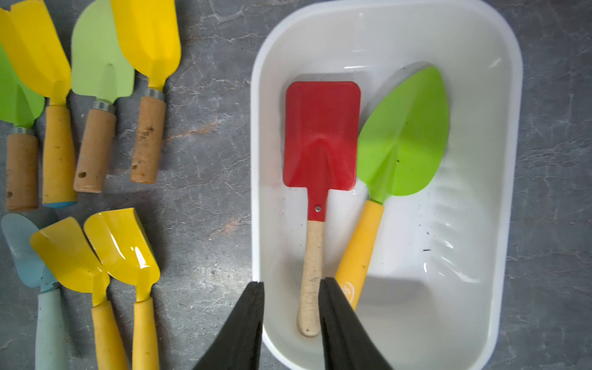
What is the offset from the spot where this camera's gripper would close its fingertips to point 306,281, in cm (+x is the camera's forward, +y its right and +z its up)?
(8.9, 1.3, -3.4)

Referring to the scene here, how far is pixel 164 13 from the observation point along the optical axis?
194mm

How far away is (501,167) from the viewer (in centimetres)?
13.1

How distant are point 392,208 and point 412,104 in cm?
8.8

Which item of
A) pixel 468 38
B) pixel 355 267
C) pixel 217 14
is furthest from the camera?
pixel 217 14

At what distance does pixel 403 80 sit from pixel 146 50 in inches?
10.00

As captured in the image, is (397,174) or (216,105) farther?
(216,105)

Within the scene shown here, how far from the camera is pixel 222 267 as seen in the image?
9.09 inches

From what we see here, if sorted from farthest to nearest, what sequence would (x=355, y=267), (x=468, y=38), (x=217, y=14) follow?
(x=217, y=14)
(x=355, y=267)
(x=468, y=38)

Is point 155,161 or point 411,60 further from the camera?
point 155,161

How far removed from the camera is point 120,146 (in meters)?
0.236

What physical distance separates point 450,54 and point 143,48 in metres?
0.279

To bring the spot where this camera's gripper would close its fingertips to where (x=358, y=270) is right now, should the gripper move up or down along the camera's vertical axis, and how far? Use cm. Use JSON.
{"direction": "down", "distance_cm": 2.5}

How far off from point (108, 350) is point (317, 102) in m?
0.344

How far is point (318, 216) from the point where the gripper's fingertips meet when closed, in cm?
10.0

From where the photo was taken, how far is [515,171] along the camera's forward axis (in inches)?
7.17

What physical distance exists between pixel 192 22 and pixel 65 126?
0.179 m

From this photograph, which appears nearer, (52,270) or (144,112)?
(144,112)

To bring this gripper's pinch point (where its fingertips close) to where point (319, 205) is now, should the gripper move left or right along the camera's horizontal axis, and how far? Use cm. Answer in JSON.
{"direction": "right", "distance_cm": 2.6}

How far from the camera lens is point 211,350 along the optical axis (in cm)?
6.2

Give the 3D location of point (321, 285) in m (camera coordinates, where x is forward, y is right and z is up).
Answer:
(0.091, 0.013, -0.044)

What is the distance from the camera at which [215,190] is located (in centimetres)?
22.5

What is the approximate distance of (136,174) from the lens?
0.653 ft

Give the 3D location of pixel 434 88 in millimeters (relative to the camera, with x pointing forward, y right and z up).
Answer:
(172, 119, 71)

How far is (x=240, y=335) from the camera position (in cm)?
6.6

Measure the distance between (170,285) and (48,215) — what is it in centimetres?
18.0

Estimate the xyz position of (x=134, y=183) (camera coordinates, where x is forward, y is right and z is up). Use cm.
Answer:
(23.8, -18.0, -0.4)
